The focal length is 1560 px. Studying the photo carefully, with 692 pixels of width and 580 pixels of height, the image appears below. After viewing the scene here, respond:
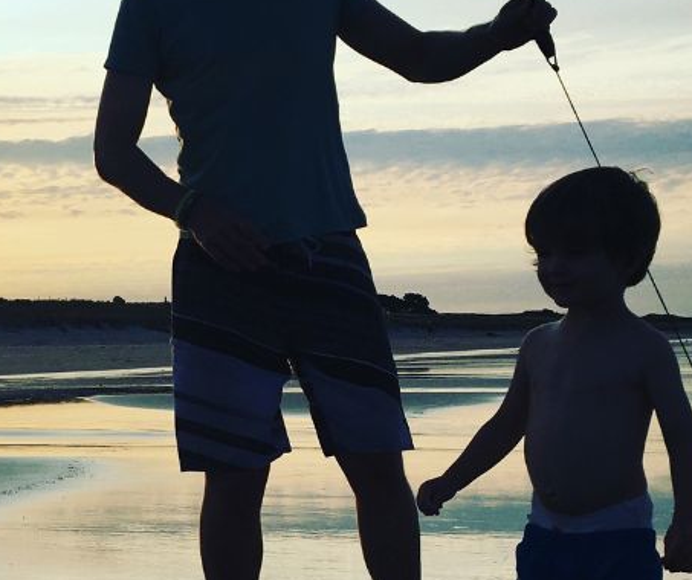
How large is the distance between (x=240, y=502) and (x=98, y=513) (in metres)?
2.90

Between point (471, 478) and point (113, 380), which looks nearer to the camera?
point (471, 478)

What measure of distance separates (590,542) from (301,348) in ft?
3.29

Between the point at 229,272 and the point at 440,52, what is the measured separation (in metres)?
0.77

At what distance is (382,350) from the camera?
149 inches

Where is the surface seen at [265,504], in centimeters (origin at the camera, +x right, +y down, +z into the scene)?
(-36, 96, 698)

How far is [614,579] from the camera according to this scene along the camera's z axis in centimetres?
287

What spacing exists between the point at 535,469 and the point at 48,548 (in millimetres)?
2960

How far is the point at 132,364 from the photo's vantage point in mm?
31260

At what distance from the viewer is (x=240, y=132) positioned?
12.0 feet

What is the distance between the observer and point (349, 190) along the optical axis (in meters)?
3.85

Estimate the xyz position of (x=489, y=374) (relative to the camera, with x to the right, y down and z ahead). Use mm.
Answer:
(2171, 1289, 23878)

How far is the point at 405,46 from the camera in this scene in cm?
394

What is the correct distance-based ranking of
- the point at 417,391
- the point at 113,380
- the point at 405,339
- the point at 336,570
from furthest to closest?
the point at 405,339
the point at 113,380
the point at 417,391
the point at 336,570

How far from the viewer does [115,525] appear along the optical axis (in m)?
6.12

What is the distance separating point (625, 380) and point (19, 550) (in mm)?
3158

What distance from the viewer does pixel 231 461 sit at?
3675mm

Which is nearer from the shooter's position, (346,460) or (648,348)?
(648,348)

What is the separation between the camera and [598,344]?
2.98 meters

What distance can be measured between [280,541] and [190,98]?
2495 mm

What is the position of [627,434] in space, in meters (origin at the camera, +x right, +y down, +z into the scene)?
(0.52, 0.27, 2.94)

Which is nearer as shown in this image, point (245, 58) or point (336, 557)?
point (245, 58)

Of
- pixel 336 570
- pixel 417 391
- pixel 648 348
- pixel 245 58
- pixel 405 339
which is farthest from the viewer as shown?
pixel 405 339
